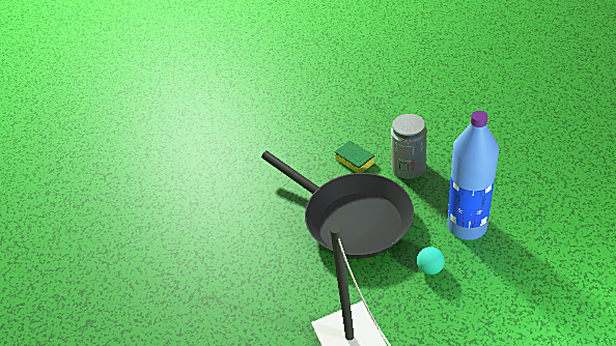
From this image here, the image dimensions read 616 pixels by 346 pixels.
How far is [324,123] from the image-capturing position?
1.600 metres

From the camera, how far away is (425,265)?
1.183 metres

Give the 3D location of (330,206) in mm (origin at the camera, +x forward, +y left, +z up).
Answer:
(1379, -52, -78)

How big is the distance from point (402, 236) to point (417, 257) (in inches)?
2.21

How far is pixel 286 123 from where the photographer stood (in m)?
1.618

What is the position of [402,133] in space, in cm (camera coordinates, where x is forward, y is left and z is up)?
(132.4, -21.3, 8.9)

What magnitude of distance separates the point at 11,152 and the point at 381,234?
40.50 inches

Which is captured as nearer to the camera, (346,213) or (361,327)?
(361,327)

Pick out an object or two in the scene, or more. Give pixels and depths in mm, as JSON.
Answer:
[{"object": "pan", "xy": [356, 208], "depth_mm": 1365}, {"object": "ball", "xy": [430, 260], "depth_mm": 1179}, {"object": "bottle", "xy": [472, 179], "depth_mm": 1139}, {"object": "sponge", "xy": [355, 156], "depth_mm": 1455}]

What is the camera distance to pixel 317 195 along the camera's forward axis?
1.364 m

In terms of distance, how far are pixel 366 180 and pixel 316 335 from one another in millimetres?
402

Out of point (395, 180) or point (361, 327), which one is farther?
point (395, 180)

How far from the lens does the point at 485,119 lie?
42.22 inches

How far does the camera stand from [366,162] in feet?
4.729

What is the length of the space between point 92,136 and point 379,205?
824 millimetres

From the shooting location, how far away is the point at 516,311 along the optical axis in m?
1.130

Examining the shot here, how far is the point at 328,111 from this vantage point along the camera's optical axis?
64.40 inches
